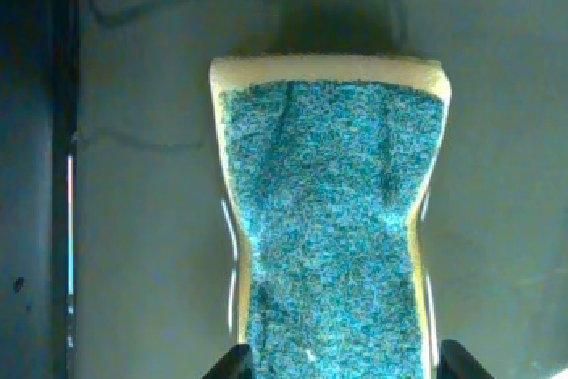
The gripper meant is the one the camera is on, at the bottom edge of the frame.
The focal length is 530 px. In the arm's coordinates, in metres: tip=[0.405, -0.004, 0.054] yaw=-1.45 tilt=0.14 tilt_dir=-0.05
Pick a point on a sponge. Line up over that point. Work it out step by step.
Sponge: pixel (328, 118)
Going straight down, the gripper lands at: (342, 281)
Gap right in the image ~ -0.003 m
Gap up in the image ~ 0.040 m
Image right, in the arm's axes = (cos(yaw), sin(yaw)) = (cos(-1.45), sin(-1.45)) = (0.121, -0.993)
Image up, in the arm's axes = (-sin(yaw), cos(yaw)) = (0.993, 0.121)
Move = gap right * image right + gap up * image up = -0.003 * (0.121, -0.993) + 0.040 * (0.993, 0.121) = (0.039, 0.008) m
Target = tip + move = (0.405, -0.004) + (0.039, 0.008) = (0.444, 0.004) m
Distance to move = sqrt(0.039**2 + 0.008**2) = 0.040 m
Lined up before moving (within 0.02 m)? 0.040 >= 0.02, so no
